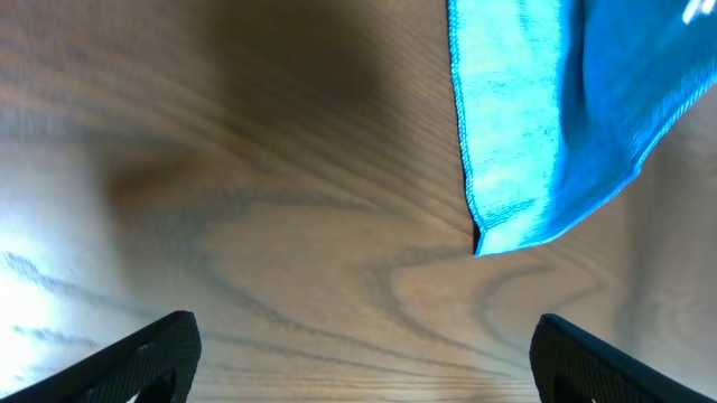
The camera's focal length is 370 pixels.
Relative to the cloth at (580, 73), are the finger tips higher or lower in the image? lower
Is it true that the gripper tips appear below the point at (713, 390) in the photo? no
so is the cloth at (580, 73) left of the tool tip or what no
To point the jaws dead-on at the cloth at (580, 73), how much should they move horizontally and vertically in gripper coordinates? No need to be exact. 18 cm to the right, 4 cm up
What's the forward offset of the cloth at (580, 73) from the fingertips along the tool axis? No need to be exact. about 23 cm
